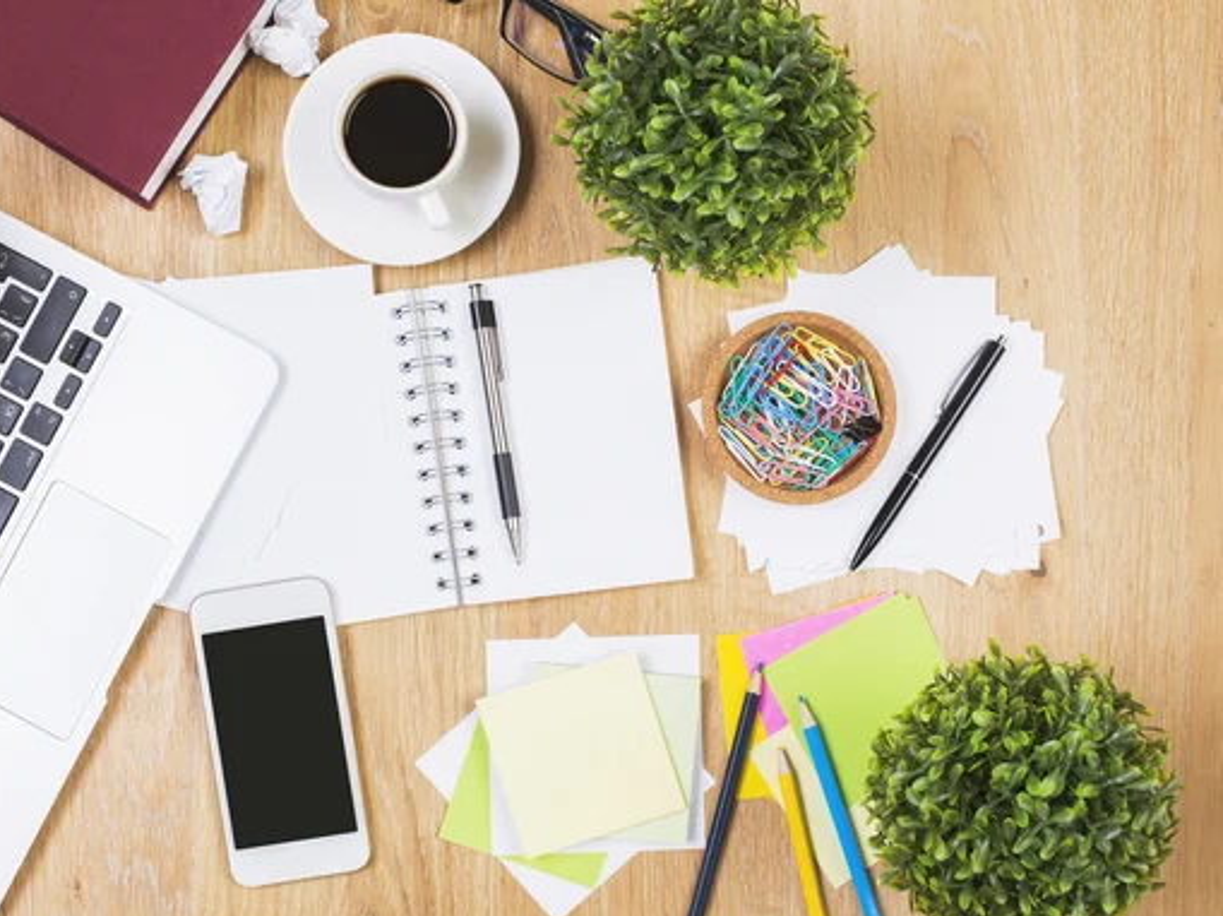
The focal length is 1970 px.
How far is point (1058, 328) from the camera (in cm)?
93.0
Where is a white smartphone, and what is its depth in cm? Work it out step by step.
Pixel: (279, 732)
Edge pixels: (255, 587), (303, 876)
Size in pixels = sqrt((303 - 255)**2 + (876 - 587)**2) = 293 px
Real size ~ 13.7 cm
Distance = focal length * real size / size in pixels = 1970 * 13.7 / 293 = 92.1 cm
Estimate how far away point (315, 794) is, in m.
0.924
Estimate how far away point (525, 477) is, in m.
0.932
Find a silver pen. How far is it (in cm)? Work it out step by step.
Pixel: (496, 414)
Edge pixels: (479, 284), (520, 563)
Size in pixels = sqrt((520 - 479)**2 + (563 - 284)**2) = 282 px
Real size ~ 13.2 cm
Distance = focal length * real size / size in pixels = 1970 * 13.2 / 282 = 92.2 cm
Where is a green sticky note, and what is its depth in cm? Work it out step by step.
Pixel: (858, 681)
Edge pixels: (801, 736), (916, 599)
Size in pixels = sqrt((916 - 801)**2 + (736 - 599)**2) = 179 px
Real size ~ 8.4 cm
Distance = focal length * real size / size in pixels = 1970 * 8.4 / 179 = 92.4 cm
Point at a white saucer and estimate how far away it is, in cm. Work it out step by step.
Pixel: (400, 217)
Edge pixels: (287, 181), (517, 131)
Size in pixels = sqrt((517 - 287)**2 + (181 - 131)**2) = 235 px
Real size ~ 11.0 cm
Distance = focal length * real size / size in pixels = 1970 * 11.0 / 235 = 92.2 cm
